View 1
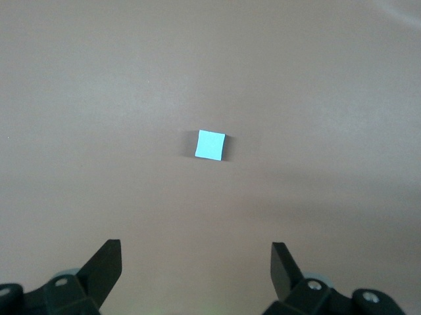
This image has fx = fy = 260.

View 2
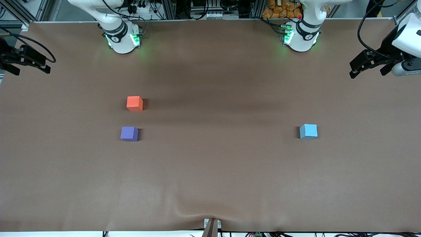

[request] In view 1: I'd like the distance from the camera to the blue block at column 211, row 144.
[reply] 22.7 inches
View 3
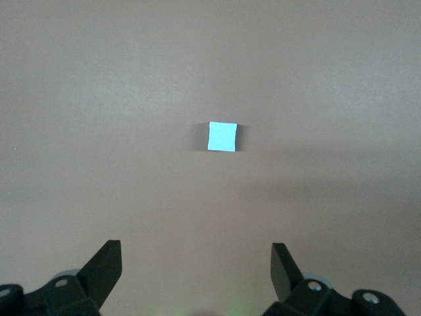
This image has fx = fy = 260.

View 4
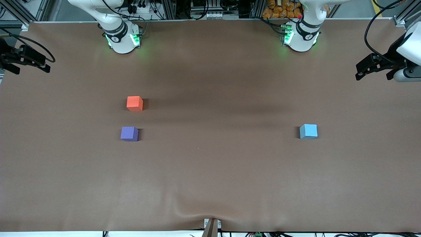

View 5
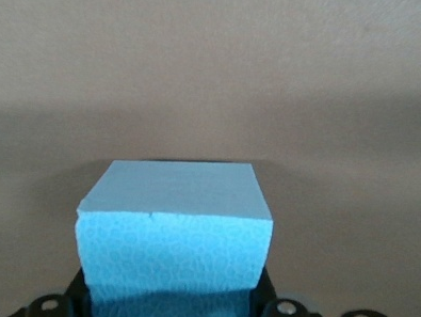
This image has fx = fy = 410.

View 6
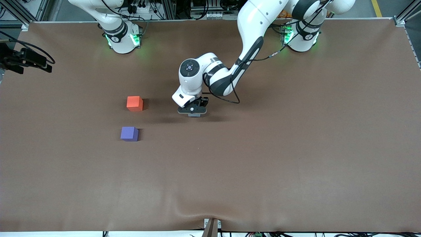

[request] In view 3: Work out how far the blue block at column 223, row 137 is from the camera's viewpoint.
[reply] 21.8 inches
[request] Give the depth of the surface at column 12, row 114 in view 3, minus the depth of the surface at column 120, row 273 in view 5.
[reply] 19.3 inches
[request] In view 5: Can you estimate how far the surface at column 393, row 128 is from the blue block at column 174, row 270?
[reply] 4.9 inches
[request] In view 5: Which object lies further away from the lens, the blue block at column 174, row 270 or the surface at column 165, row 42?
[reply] The surface at column 165, row 42
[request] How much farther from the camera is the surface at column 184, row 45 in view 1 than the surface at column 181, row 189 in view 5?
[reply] 18.4 inches
